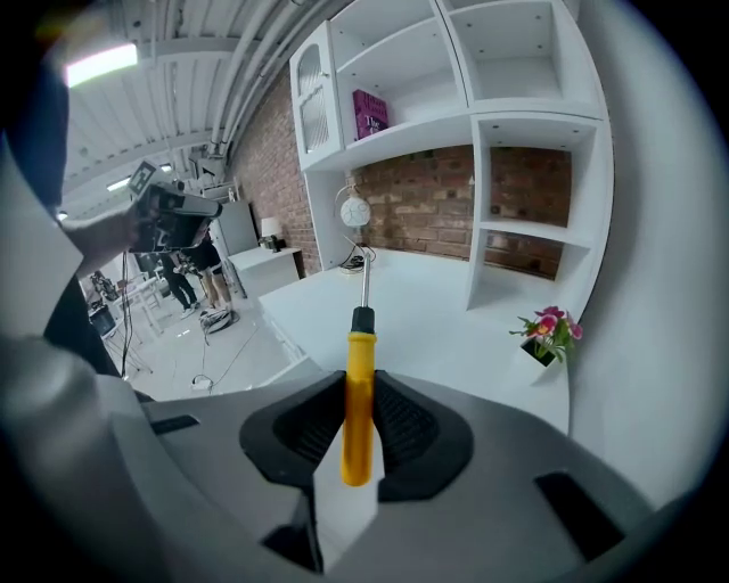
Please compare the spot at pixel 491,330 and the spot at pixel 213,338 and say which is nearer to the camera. The spot at pixel 491,330.
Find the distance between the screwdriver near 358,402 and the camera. 103 millimetres.
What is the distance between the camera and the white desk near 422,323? 446 millimetres.
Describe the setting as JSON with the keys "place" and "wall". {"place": "indoor room", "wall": "brick"}
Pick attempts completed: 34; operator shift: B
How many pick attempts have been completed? 34 pick attempts
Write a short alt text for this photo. A gripper holds a yellow-handled tool in front of a white shelving unit, with people and equipment in the background.
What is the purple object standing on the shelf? It is a book with a purple cover.
